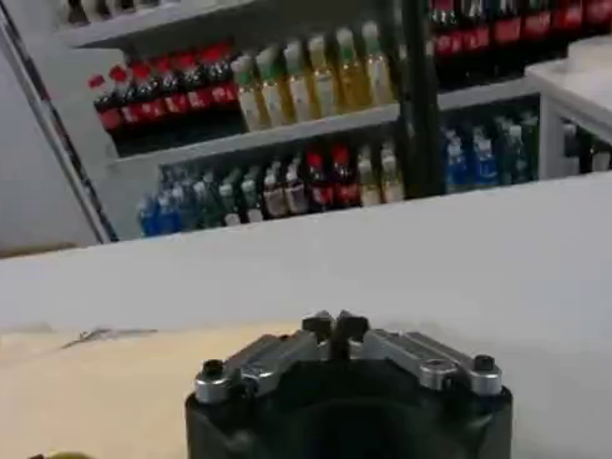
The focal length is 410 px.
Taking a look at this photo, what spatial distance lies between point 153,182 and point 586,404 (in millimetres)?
1568

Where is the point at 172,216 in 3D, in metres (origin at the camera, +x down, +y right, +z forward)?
(-0.041, -0.426, 1.342)

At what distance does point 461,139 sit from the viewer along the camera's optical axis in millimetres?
1216

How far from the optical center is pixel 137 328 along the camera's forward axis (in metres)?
0.335

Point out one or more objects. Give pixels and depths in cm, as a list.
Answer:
- cream fabric [84, 388]: 28.5 cm

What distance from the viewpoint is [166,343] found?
0.307 m

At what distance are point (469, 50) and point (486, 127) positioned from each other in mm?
269

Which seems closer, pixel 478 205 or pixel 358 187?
pixel 478 205

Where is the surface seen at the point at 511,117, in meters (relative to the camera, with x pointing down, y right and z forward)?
(-0.326, 0.602, 1.181)

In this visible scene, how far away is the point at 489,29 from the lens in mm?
1014

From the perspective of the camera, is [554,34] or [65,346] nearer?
[65,346]

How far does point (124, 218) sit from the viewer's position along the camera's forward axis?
4.908 ft

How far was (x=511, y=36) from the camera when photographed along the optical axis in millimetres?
1008

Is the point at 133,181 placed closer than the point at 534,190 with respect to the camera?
No

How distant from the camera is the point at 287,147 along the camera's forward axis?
140.0 cm

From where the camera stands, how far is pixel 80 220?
7.126 ft

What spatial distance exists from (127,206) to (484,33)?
4.092ft

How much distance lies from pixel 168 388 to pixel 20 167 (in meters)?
2.284
